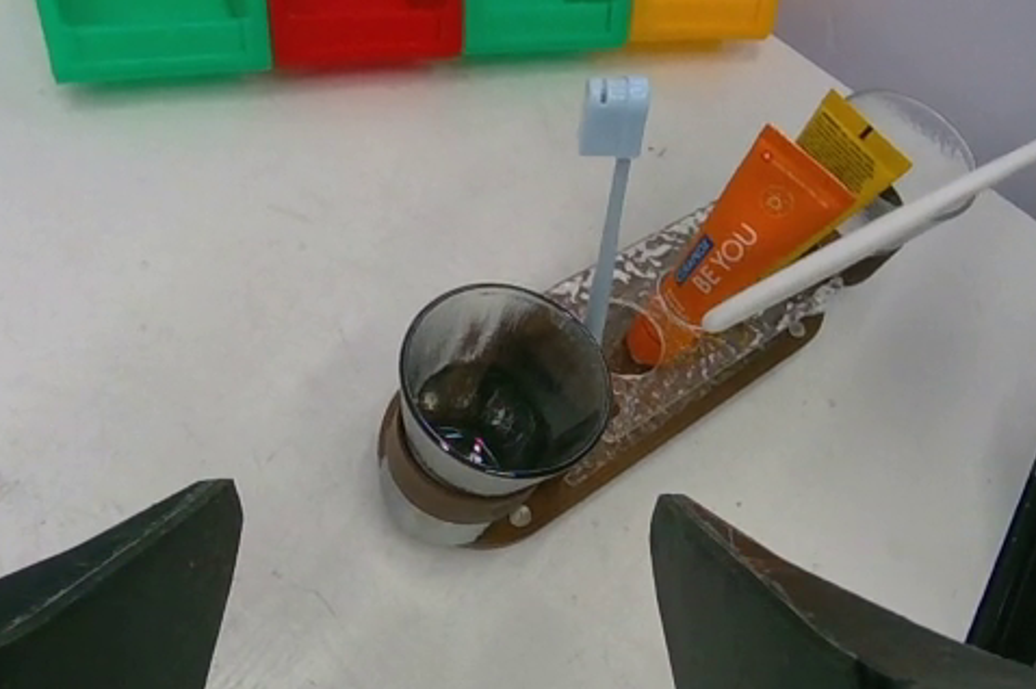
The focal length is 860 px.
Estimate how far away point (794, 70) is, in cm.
65.5
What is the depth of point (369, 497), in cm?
43.2
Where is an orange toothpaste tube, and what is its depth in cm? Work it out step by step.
Pixel: (781, 202)
Edges: (642, 365), (813, 161)
Span in pixels = √((813 − 642)² + (365 − 161)²) = 266 px
Physical span ≈ 11.3 cm
Distance from the camera = focal length × physical span ÷ span in pixels = 860 × 11.3 ÷ 266 = 36.5 cm
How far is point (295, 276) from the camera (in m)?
0.476
